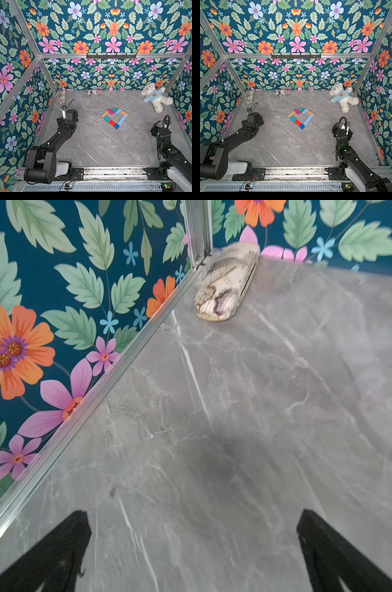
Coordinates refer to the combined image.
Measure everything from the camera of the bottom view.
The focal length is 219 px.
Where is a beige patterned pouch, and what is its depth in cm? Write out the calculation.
Pixel: (225, 285)
Edge pixels: (207, 271), (247, 289)
Size in the image = √((247 - 207)² + (289 - 271)²) = 44 px
Real size ≈ 7.0 cm
Depth = focal length × real size / size in the image = 219 × 7.0 / 44 = 34.8 cm
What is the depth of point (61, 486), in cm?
24.1
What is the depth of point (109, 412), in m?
0.279
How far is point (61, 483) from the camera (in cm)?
24.3
